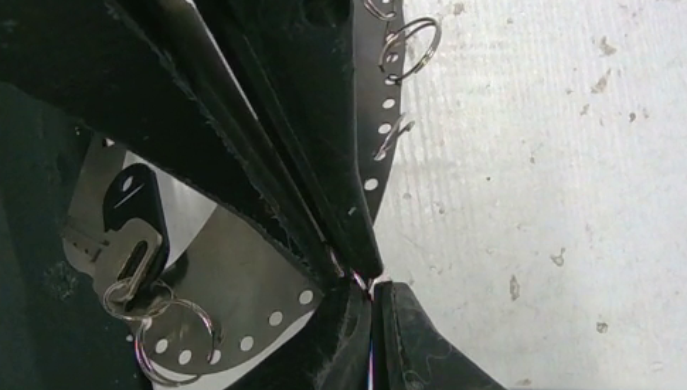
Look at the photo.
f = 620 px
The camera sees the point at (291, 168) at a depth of 11.4 cm.
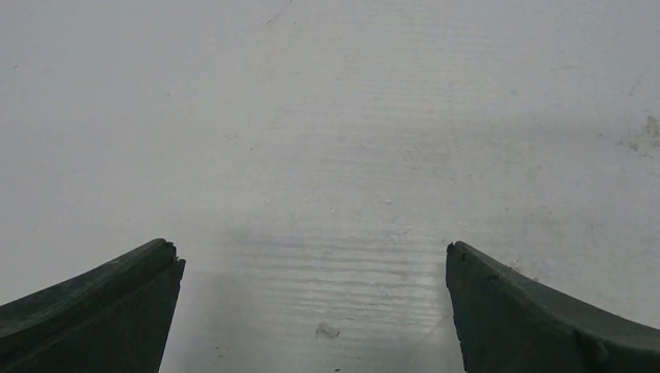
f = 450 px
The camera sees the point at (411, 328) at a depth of 16.3 cm.
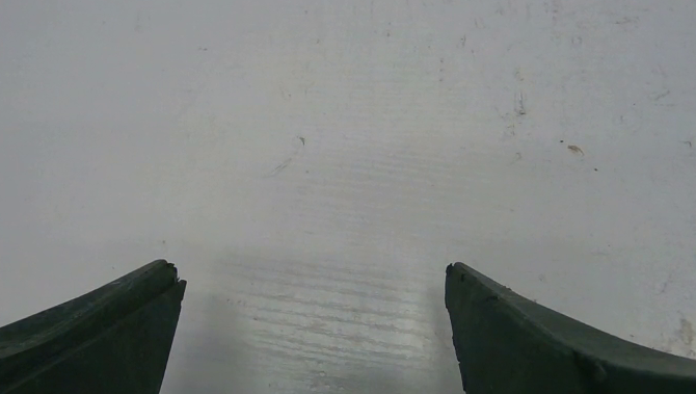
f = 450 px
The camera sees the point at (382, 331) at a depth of 17.0 cm.
